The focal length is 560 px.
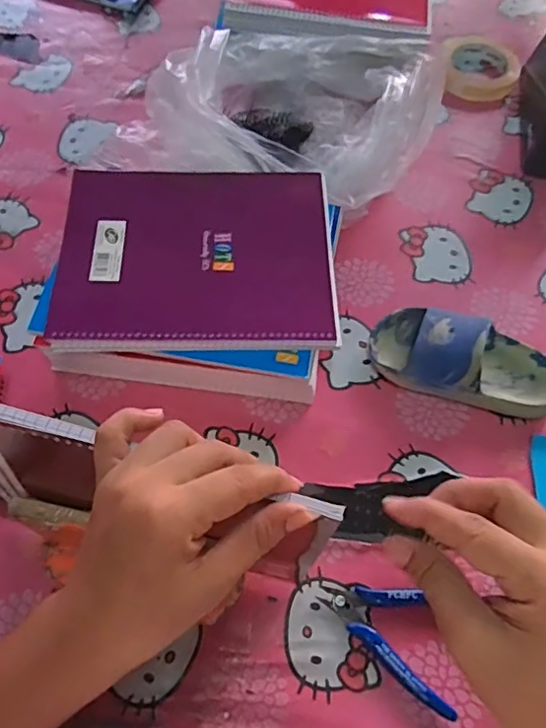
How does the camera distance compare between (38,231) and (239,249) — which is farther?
(38,231)

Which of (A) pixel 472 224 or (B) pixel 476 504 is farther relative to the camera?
(A) pixel 472 224

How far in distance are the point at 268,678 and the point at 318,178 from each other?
45.5 cm

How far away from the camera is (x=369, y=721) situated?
409 millimetres

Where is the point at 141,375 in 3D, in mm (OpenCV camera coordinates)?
(-120, 10, 507)

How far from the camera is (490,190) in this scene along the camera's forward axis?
684 millimetres

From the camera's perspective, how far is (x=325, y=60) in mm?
675

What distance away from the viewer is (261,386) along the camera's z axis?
0.529 m

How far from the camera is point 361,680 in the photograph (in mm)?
422

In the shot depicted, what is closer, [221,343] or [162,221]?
[221,343]

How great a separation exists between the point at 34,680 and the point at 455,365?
1.343 ft

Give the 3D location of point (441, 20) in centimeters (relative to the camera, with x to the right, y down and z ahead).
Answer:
(24.8, -50.9, 85.6)

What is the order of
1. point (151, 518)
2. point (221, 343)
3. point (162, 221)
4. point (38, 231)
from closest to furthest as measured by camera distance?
point (151, 518) → point (221, 343) → point (162, 221) → point (38, 231)

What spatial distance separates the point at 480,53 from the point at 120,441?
79.1 cm

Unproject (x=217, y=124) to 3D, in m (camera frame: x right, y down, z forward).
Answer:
(-0.058, -0.246, 0.583)

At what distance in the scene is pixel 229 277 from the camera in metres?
0.515

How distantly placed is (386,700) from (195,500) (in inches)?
11.30

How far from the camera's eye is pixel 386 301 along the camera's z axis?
603 mm

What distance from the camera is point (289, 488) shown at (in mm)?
276

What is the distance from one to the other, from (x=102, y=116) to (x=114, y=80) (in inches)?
2.97

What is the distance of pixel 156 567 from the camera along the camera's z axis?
23.1 centimetres

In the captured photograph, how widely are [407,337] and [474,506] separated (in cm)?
31.5

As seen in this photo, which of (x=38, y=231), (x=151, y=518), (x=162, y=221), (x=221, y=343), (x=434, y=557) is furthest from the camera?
(x=38, y=231)
